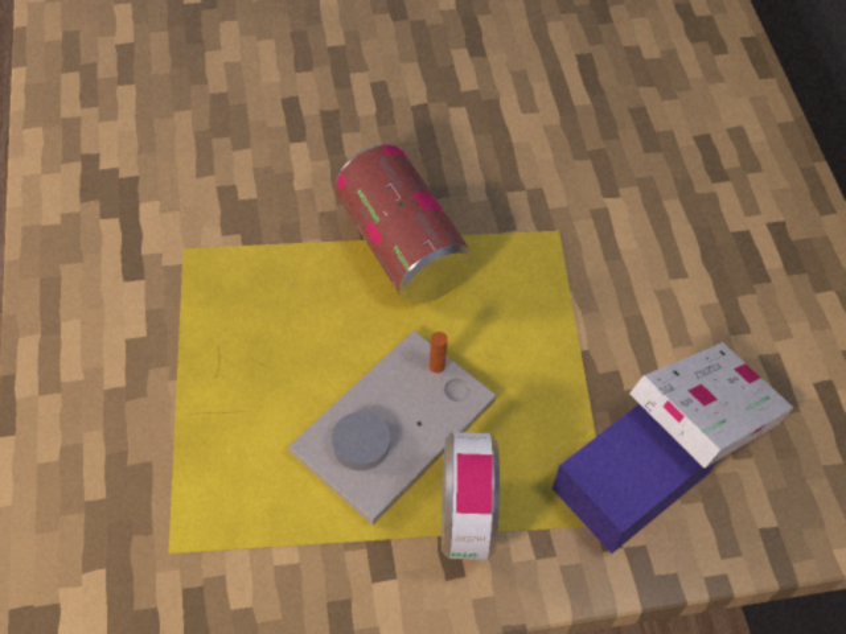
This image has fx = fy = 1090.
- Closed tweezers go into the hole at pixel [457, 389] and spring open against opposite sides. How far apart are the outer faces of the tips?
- 0.8 inches
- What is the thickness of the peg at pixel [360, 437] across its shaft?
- 1.7 inches
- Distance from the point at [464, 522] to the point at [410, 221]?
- 9.8 inches
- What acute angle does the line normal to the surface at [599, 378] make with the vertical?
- 0°
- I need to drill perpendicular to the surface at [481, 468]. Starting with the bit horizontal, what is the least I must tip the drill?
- 88°
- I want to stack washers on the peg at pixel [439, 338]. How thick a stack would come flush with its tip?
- 1.6 inches
